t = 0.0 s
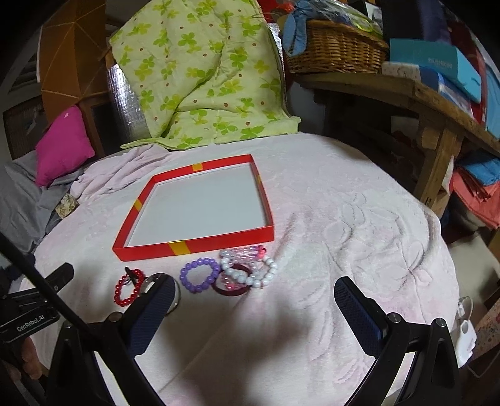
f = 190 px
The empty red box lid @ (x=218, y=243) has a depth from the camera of 26.5cm.
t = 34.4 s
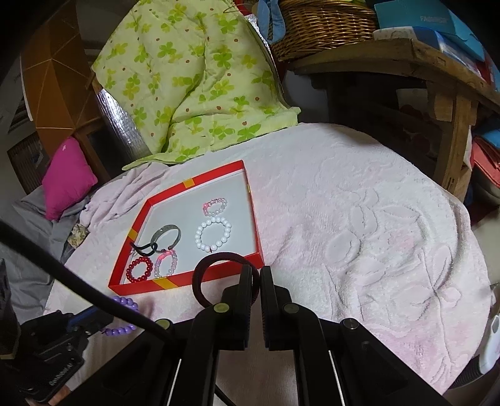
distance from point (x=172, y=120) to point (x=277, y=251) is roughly 85.9cm
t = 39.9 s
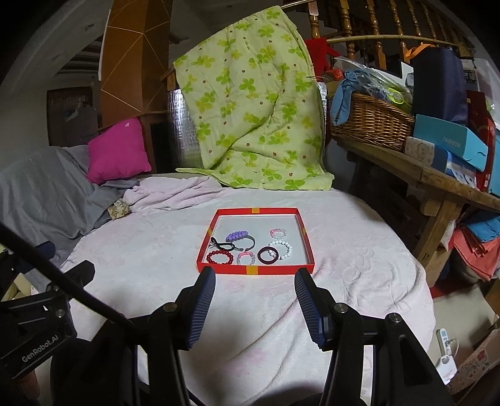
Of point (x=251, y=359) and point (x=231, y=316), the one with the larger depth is point (x=231, y=316).
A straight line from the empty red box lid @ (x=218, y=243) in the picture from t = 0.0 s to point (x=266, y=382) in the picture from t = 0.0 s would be 19.0cm long.
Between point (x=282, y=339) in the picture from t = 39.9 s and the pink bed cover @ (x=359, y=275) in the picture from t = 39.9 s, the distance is 24.2cm.
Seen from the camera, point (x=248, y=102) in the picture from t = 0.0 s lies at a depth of 76.4cm.
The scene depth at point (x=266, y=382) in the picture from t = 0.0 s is 14.1cm.
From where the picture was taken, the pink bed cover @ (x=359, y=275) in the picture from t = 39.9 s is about 39.3cm away.
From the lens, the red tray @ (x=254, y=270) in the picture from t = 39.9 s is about 41.0cm away.
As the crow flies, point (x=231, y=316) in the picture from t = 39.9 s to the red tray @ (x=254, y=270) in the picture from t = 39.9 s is 11.6cm.
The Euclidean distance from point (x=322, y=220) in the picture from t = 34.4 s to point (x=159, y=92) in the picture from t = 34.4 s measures 92.8cm.
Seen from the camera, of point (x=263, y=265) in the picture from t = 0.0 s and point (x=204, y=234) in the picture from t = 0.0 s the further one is point (x=204, y=234) in the picture from t = 0.0 s.
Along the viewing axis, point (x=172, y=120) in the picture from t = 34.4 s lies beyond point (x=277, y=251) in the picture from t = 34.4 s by 53.4cm.
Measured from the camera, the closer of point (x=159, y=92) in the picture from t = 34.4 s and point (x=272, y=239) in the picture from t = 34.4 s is point (x=272, y=239) in the picture from t = 34.4 s.
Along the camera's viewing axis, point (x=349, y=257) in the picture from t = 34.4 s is 20.3cm out.
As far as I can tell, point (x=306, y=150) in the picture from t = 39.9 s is 100.1cm from the camera.
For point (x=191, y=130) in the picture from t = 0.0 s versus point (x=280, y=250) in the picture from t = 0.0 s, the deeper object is point (x=191, y=130) in the picture from t = 0.0 s.
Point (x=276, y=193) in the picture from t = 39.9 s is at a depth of 82.9cm.
